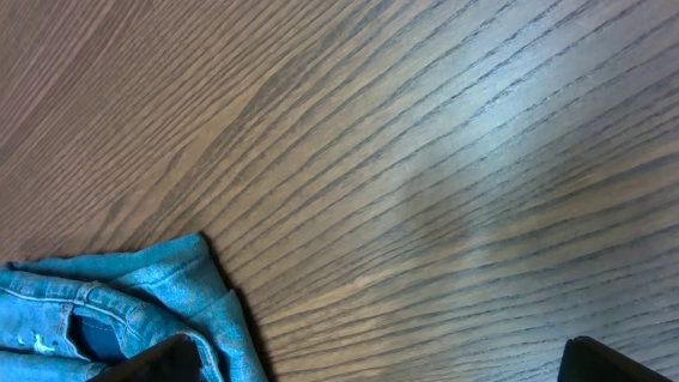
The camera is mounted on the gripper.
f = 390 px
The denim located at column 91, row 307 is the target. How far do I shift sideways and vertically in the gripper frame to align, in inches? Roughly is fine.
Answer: It's 7 in left and 3 in down.
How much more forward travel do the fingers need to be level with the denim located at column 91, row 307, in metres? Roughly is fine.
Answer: Estimated 0.13 m.
